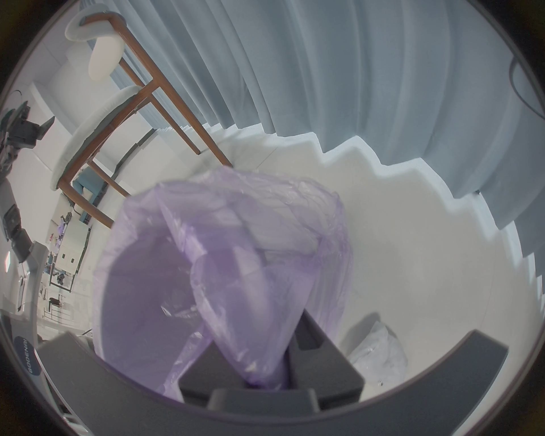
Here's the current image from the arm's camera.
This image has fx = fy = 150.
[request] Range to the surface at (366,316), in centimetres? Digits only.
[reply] 21.3
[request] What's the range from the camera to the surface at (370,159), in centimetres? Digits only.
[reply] 37.3
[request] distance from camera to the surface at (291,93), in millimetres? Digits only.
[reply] 360
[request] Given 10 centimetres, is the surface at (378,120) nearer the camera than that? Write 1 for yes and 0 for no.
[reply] 0
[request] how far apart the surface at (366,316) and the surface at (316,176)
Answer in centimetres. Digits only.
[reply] 36.4
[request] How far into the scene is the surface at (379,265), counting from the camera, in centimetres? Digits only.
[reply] 25.0
